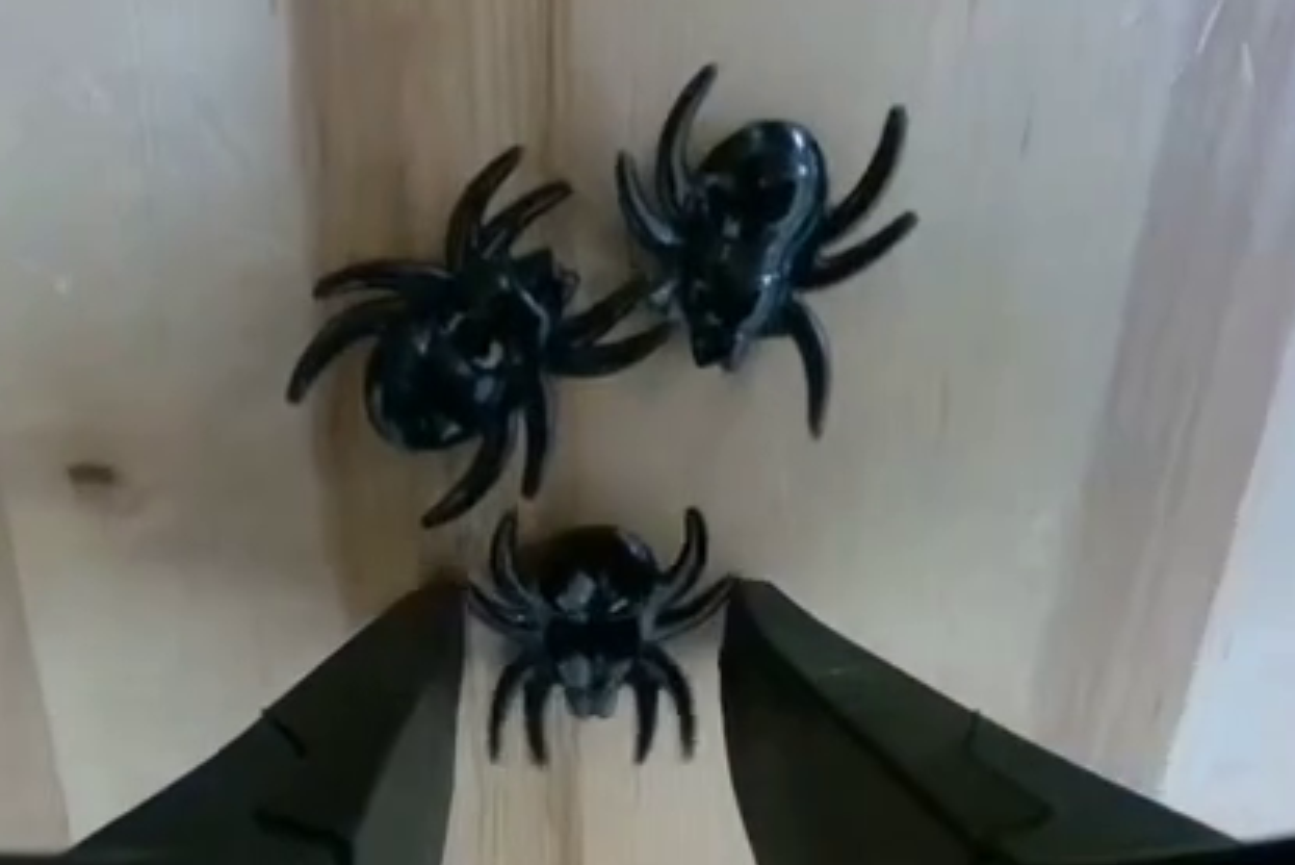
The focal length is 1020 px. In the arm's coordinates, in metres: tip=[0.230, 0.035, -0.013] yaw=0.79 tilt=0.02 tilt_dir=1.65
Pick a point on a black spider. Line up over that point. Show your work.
Black spider: at (737, 229)
Going straight down, the gripper lands at: (609, 652)
Gap right in the image ≈ 0.011 m
Gap up in the image ≈ 0.044 m
Image right, in the arm's axes = (cos(yaw), sin(yaw)) = (cos(0.79), sin(0.79)) = (0.704, 0.710)
Image up, in the arm's axes = (-sin(yaw), cos(yaw)) = (-0.710, 0.704)
Move = gap right × image right + gap up × image up = 0.011 × (0.704, 0.710) + 0.044 × (-0.710, 0.704) = (-0.023, 0.039) m
New position = tip + move = (0.230, 0.035) + (-0.023, 0.039) = (0.207, 0.074) m
Distance to move = √((-0.023)² + 0.039²) = 0.045 m
Lined up to begin with (within 0.02 m)? 0.045 ≥ 0.02, so no
